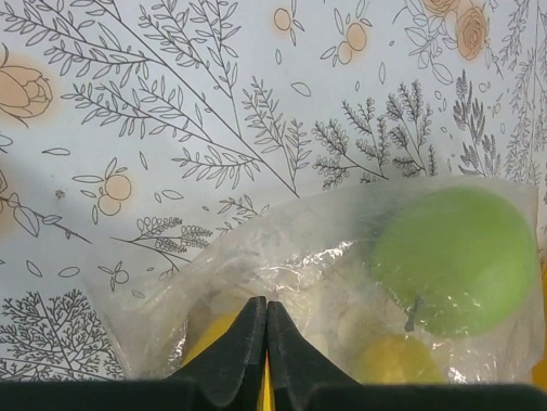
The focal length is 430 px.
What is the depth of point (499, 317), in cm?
19.9
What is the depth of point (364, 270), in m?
0.243
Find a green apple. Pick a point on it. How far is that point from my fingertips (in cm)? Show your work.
Where the fingertips would meet: at (265, 309), depth: about 14.9 cm
Green apple: at (455, 258), depth: about 19.8 cm
Forward = object depth - fingertip depth = 19.8 - 14.9 = 4.9 cm
Right of the fingertips: about 8.8 cm
Down from the fingertips: about -1.8 cm
Straight-line distance = sqrt(forward^2 + right^2 + down^2) = sqrt(4.9^2 + 8.8^2 + (-1.8)^2) = 10.2 cm
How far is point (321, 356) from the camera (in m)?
0.093
